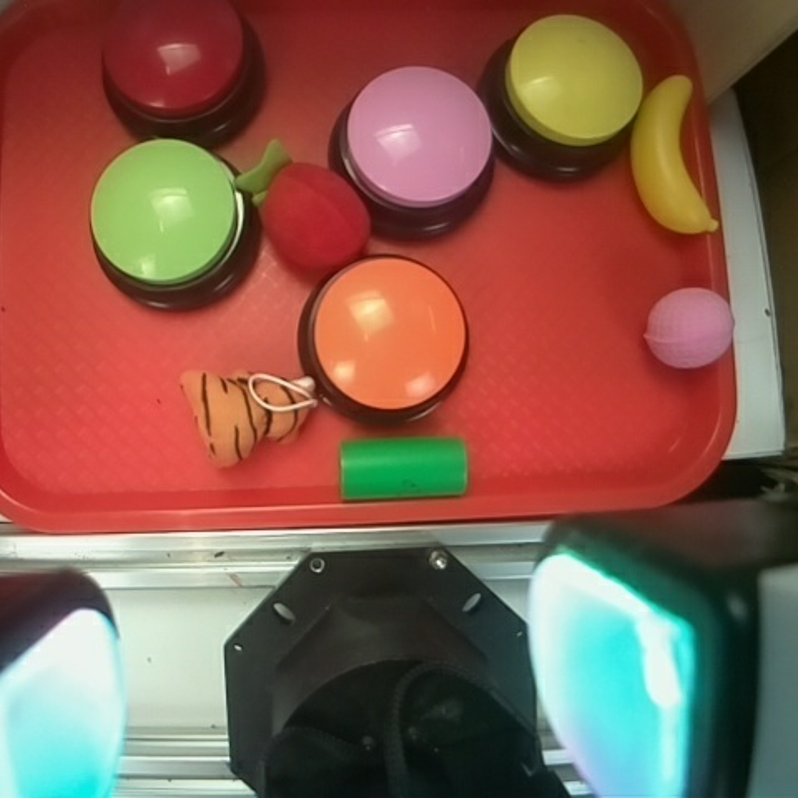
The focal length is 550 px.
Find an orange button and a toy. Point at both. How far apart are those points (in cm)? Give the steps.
Orange button: at (388, 333), depth ≈ 25.8 cm
Toy: at (240, 414), depth ≈ 25.0 cm
Gap across the image ≈ 7.8 cm
Depth gap = 25.8 − 25.0 = 0.8 cm
Distance = √(gap across the image² + depth gap²) = √(7.8² + 0.8²) = 7.8 cm
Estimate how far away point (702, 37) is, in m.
0.29
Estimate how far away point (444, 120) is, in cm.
26.6
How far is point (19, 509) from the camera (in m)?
0.27
